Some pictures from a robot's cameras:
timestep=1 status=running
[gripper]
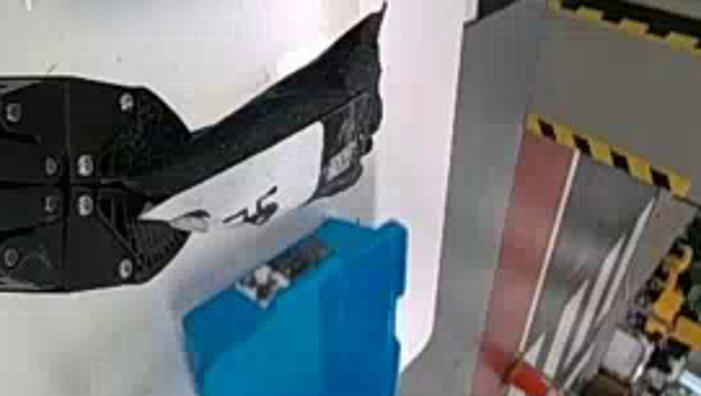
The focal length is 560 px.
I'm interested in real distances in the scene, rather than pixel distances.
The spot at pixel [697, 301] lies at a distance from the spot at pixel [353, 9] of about 1080.2 cm.
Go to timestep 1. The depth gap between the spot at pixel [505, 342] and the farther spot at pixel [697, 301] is 491.0 cm.
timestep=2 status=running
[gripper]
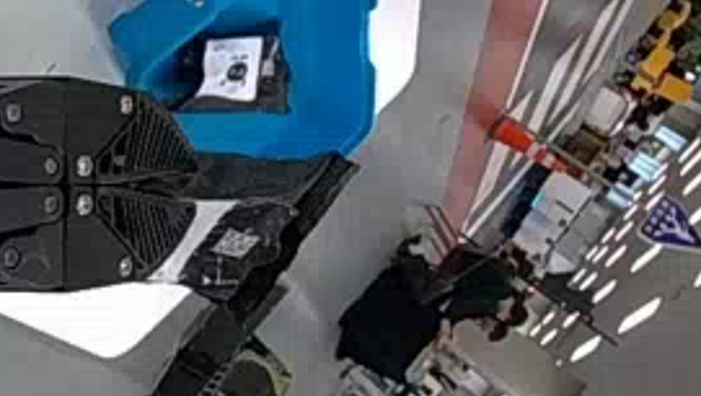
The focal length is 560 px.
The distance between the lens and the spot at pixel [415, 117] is 336.9 cm.
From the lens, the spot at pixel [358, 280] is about 461.2 cm away.
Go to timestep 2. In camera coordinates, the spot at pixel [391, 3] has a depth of 68.8 cm.
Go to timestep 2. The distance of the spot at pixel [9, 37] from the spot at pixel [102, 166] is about 25.6 cm.
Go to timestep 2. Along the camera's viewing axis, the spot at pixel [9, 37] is 35.2 cm out.
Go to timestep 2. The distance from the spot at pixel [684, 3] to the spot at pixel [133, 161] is 1079.9 cm.
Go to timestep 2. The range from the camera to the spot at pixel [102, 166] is 16.0 cm.
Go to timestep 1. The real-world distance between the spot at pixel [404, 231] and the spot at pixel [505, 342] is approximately 417.5 cm.
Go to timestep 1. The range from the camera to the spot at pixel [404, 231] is 54.6 cm.
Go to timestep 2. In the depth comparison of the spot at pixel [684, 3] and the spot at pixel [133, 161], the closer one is the spot at pixel [133, 161].
